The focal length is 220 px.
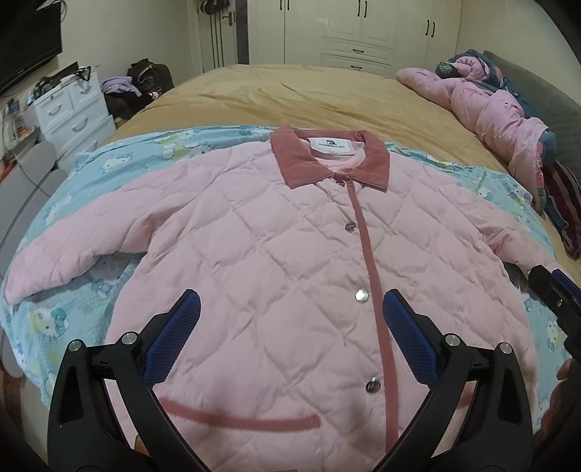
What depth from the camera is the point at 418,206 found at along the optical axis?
325mm

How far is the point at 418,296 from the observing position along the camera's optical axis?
21.9cm

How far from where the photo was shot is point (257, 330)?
0.638 feet

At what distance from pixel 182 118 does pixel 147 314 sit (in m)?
0.62

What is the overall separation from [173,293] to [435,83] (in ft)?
5.06

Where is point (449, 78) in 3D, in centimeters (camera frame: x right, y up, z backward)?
(94.0, 90.7, -82.9)

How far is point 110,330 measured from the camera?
16.8 centimetres

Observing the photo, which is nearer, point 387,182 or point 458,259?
point 458,259

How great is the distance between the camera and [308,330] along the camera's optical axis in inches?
7.76

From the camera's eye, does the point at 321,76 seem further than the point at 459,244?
Yes

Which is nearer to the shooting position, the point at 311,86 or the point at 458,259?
the point at 458,259

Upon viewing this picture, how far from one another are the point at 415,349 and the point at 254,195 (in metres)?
0.29

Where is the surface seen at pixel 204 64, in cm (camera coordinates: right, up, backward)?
(-122.5, 238.3, -236.8)

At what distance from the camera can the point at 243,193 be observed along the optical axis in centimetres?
32.5

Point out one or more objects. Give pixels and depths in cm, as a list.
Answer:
- bed (309, 94): 73.0 cm
- pink jacket (291, 254): 26.3 cm

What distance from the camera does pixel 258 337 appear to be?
190mm

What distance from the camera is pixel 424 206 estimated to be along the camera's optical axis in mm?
324

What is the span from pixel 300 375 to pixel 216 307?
0.10 m
